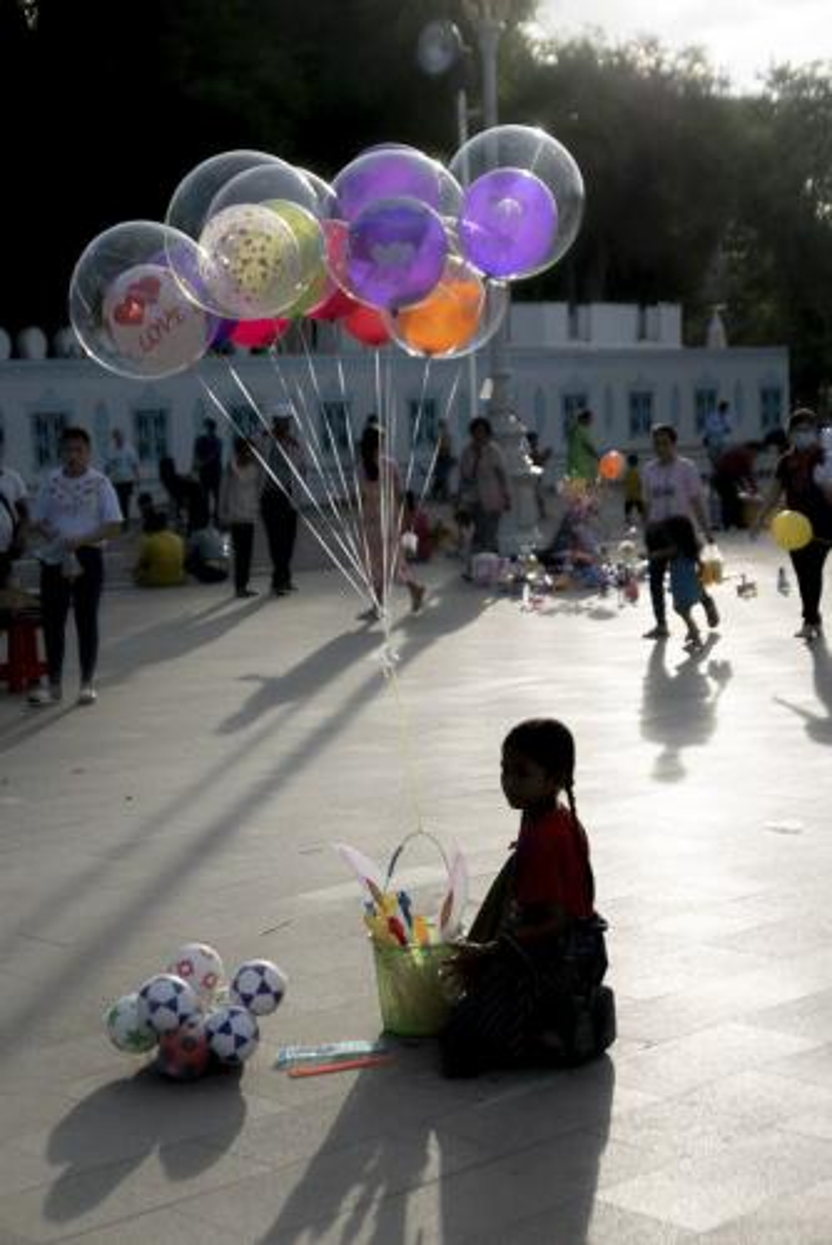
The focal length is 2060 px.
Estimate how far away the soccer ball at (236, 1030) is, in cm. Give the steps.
Opposite edges: (232, 1004), (232, 1063)
Actual span: about 16.8 cm
Span in the image = 1063 - 1004 = 59 px
Distance = focal length * actual span / span in the image = 2060 * 16.8 / 59 = 586.6 cm
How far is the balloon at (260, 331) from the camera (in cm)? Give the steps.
Opposite edges: (229, 336), (287, 331)
Actual span: about 29.8 cm
Span in the image = sqrt((287 - 229)^2 + (336 - 331)^2) = 58 px
Distance = focal length * actual span / span in the image = 2060 * 29.8 / 58 = 1058.4 cm
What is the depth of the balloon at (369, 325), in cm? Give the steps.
Opposite edges: (343, 325), (387, 325)
Actual span: about 21.9 cm
Span in the image = 387 - 343 = 44 px
Distance = focal length * actual span / span in the image = 2060 * 21.9 / 44 = 1025.3 cm
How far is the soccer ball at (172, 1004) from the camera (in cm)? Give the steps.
Opposite edges: (143, 1019), (190, 984)
Actual span: about 16.6 cm
Span in the image = sqrt((190 - 143)^2 + (1019 - 984)^2) = 59 px
Distance = focal length * actual span / span in the image = 2060 * 16.6 / 59 = 579.6 cm
